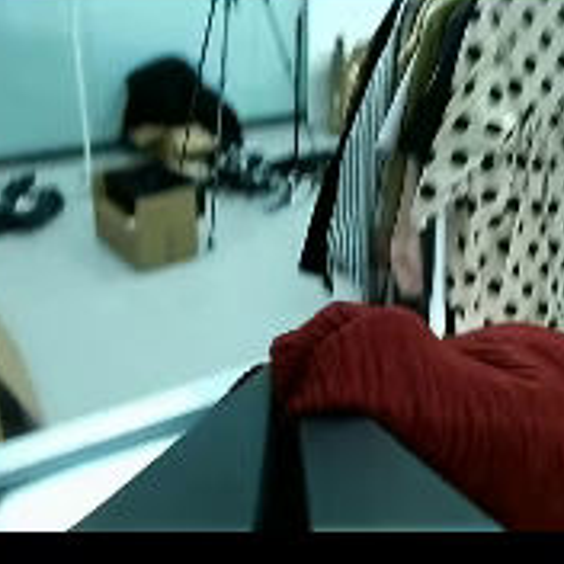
**Question:** If you measured straight from the surface at (277, 68) to the surface at (52, 171) with a ruler, what would you get (centimeters)? Answer in JSON.
**Answer:** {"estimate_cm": 56}

**Question:** What depth would a depth sensor at the camera report for the surface at (104, 187) (centimeters)? Answer in JSON.
**Answer:** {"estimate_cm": 131}

**Question:** Taking depth into account, what's the distance between the surface at (104, 187) and the surface at (225, 49) (centimeters)? Answer in JSON.
**Answer:** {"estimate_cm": 54}

**Question:** From this vantage point, how far off is the surface at (56, 52) (centimeters)? Answer in JSON.
**Answer:** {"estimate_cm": 153}

